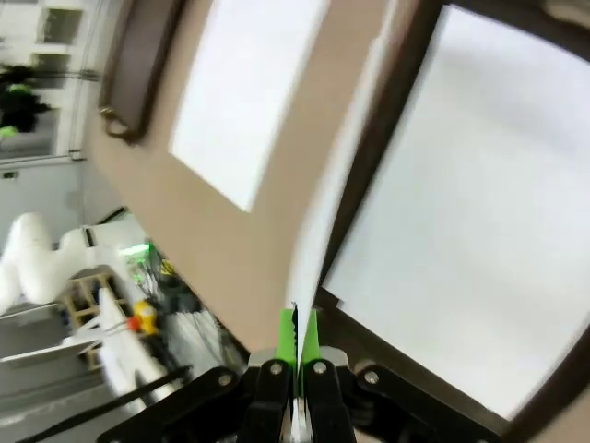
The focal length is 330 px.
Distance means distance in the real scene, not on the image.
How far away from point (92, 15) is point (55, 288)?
12.601ft

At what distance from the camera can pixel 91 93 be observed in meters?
3.392

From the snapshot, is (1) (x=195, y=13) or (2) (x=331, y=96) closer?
(2) (x=331, y=96)

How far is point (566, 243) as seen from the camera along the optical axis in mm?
193

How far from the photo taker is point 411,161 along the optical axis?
268 mm

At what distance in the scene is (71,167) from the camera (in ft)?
12.169

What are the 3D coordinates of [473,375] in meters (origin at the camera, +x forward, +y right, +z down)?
(0.252, 0.159, 0.130)

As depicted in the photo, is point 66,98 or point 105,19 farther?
point 66,98

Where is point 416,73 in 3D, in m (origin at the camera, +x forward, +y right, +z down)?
(0.249, 0.101, -0.134)

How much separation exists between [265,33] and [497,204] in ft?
1.057

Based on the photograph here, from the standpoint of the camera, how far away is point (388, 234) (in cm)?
29.2

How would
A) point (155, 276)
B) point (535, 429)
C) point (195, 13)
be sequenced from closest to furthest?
1. point (535, 429)
2. point (195, 13)
3. point (155, 276)

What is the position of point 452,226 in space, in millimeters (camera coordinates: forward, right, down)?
(253, 127, -4)

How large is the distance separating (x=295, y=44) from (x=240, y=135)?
5.25 inches

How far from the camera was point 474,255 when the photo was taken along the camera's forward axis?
244 mm

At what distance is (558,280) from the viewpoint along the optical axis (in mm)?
199

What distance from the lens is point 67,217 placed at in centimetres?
384.3

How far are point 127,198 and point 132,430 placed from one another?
688 mm

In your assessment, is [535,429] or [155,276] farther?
[155,276]

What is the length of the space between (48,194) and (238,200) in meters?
4.516

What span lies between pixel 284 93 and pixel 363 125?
115mm

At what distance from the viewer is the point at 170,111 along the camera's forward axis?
0.509 metres

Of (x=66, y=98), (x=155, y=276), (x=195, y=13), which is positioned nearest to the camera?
(x=195, y=13)
